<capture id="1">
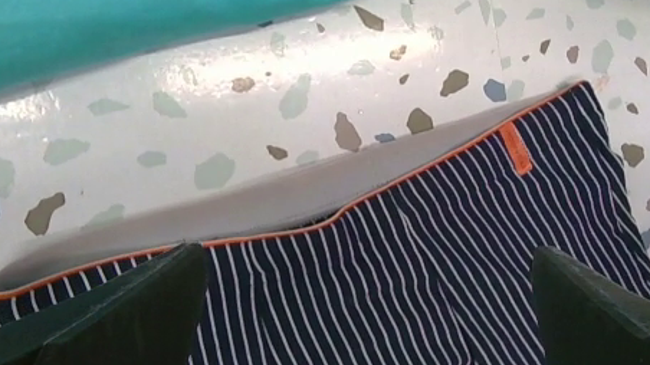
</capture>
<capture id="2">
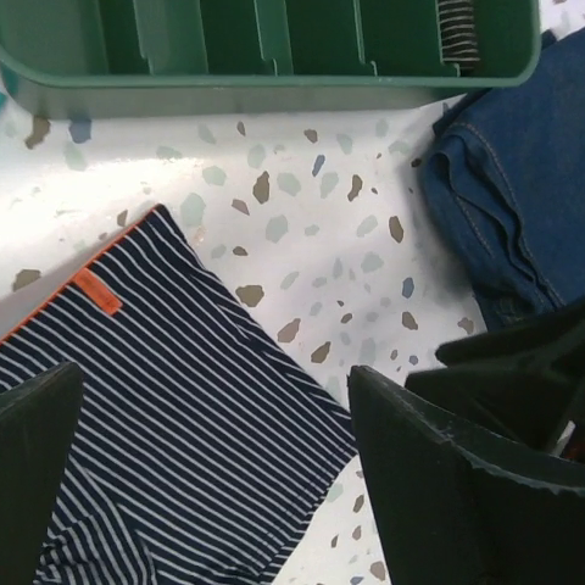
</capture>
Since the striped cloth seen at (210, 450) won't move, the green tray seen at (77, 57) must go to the right in the image to meet it.
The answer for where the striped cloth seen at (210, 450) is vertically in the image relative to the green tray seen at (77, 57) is down.
